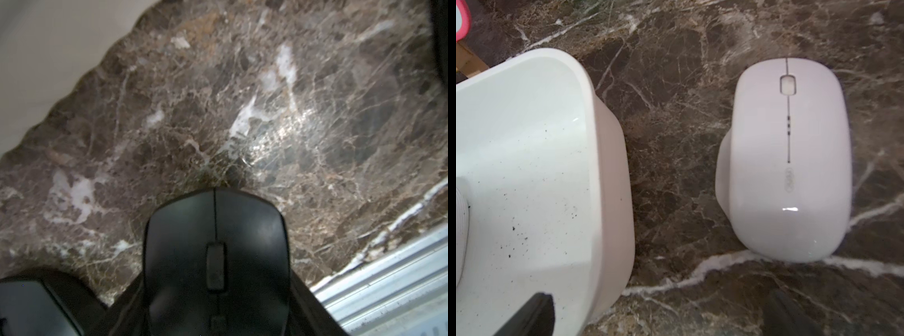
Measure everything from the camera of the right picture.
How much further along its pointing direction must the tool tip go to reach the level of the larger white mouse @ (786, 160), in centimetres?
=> 5.5cm
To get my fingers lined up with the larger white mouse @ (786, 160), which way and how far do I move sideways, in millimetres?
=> 65mm right
